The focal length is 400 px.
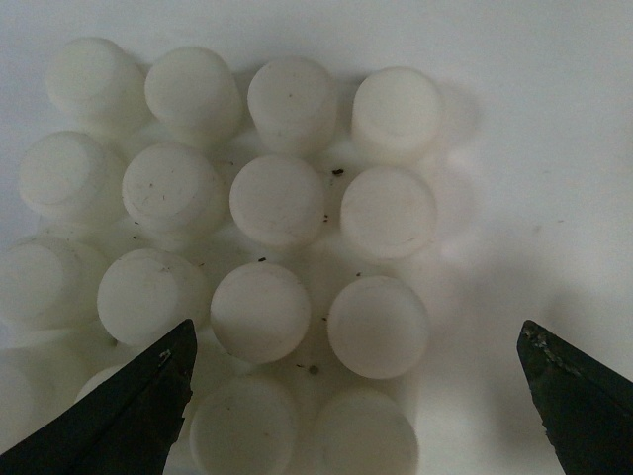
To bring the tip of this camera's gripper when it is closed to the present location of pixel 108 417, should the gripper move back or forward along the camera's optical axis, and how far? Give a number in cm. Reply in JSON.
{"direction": "back", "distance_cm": 3.3}

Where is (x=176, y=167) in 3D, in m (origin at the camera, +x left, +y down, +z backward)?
(0.041, -0.022, -0.116)

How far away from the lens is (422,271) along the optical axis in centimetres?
13.6

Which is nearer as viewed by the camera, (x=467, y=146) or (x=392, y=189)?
(x=392, y=189)

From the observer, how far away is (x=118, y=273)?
0.356ft

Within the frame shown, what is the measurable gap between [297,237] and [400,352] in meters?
0.041

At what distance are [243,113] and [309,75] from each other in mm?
31

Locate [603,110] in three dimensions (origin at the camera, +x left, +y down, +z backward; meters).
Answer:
(-0.108, -0.050, -0.147)

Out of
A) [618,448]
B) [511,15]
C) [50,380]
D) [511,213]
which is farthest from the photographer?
[511,15]

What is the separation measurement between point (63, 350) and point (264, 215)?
0.072 metres

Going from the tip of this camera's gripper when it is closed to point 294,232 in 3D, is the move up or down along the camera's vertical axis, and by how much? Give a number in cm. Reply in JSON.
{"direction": "up", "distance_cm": 2.5}

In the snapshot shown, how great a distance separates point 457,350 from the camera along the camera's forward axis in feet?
0.423

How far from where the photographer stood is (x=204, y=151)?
0.136m

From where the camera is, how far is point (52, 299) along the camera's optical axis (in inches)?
4.37

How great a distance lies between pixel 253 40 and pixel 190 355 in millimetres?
133

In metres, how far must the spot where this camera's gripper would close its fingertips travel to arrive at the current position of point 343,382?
0.022

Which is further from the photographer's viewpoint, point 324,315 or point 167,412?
point 324,315

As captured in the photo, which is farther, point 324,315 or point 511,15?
point 511,15

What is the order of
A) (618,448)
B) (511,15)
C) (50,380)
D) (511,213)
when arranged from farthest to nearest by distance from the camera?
(511,15), (511,213), (50,380), (618,448)

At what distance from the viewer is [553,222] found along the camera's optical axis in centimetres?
13.7

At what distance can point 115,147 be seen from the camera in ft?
0.454

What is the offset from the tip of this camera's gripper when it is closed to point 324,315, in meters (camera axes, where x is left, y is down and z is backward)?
(0.005, -0.001, -0.018)

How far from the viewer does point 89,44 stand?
0.130 meters

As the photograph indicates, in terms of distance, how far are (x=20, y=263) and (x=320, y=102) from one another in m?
0.099

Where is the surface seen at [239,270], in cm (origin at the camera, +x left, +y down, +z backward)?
(2.1, 0.8, -10.6)

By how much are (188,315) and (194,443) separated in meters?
0.032

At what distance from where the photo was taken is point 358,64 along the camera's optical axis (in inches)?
6.25
